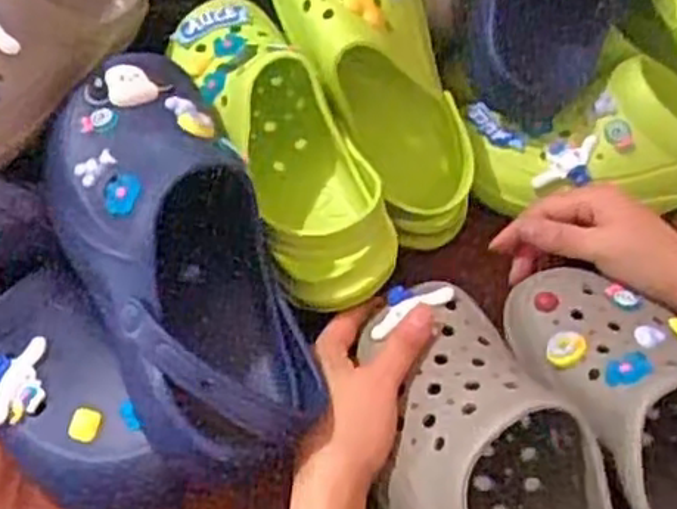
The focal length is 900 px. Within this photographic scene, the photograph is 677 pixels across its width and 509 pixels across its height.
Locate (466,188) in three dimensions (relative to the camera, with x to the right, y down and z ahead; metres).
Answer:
(0.096, -0.050, 0.671)

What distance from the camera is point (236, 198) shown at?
0.543 meters

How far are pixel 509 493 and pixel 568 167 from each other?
255 mm

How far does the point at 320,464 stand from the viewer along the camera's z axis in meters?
0.514

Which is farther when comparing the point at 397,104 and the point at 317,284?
the point at 397,104

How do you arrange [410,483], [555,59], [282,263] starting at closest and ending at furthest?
[410,483] → [282,263] → [555,59]

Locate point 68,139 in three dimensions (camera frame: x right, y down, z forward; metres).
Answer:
(-0.175, -0.075, 0.578)

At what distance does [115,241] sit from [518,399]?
24.7 centimetres

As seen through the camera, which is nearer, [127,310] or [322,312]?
[127,310]

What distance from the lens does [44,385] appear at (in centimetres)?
57.6

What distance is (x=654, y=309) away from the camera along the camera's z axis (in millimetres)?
564

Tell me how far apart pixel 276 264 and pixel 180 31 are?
245 millimetres

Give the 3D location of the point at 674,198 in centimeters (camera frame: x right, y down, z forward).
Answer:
(25.5, -4.3, 68.5)

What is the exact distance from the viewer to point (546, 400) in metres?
0.478

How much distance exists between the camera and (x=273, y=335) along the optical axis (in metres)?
0.536

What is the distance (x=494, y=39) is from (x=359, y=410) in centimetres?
35.8

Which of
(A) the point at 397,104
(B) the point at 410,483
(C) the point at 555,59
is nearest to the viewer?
(B) the point at 410,483

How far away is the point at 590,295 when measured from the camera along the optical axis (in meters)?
0.577

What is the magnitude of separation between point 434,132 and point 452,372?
0.210 meters

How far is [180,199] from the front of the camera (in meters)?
0.519

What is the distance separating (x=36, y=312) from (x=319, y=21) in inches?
10.90

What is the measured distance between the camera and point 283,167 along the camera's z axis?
0.686 m

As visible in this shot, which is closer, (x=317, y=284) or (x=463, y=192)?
(x=317, y=284)
